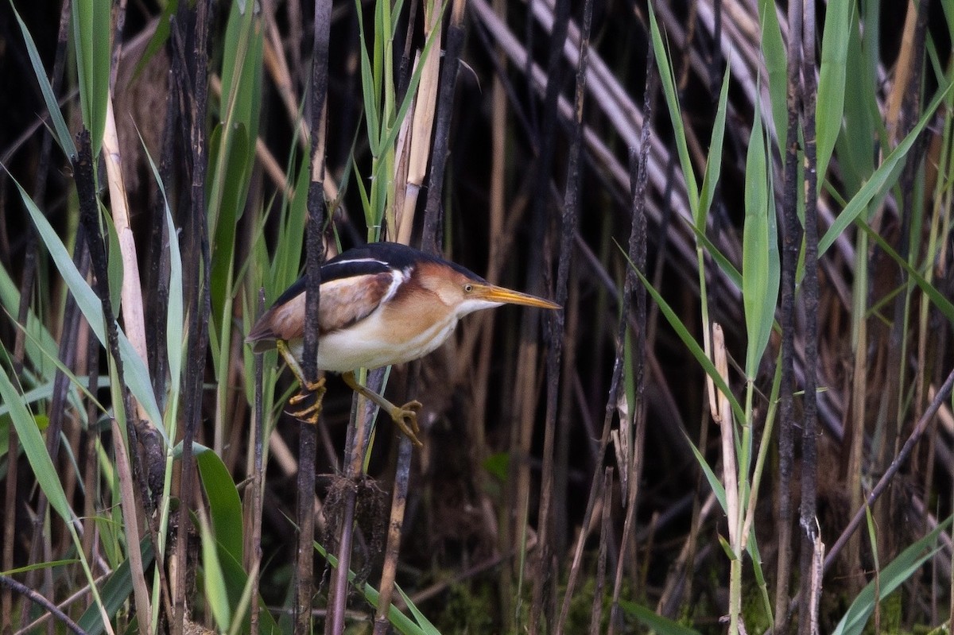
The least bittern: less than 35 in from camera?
no
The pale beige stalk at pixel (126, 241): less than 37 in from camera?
no
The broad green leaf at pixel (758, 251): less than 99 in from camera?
yes
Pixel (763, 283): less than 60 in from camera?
yes
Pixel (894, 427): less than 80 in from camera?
yes
